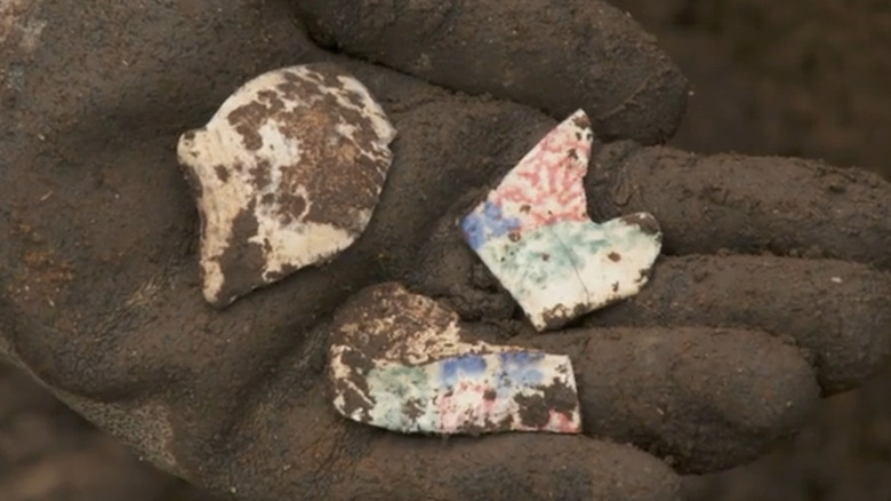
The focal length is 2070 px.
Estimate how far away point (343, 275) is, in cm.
40.9
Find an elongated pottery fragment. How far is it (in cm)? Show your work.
Position in the image: (441, 373)
Edges: (331, 341), (578, 410)
Apparent span = √((578 - 331)² + (410 - 341)²) = 256 px
True span ≈ 4.8 cm
Depth = focal length · true span / apparent span = 2070 · 4.8 / 256 = 38.8 cm
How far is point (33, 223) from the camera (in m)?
0.396
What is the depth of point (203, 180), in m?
0.396
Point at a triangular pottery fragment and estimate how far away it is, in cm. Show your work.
Position in the image: (559, 233)
Edges: (520, 160), (600, 307)
Apparent span = √((600 - 520)² + (307 - 160)²) = 167 px
True span ≈ 3.2 cm
Depth = focal length · true span / apparent span = 2070 · 3.2 / 167 = 39.7 cm
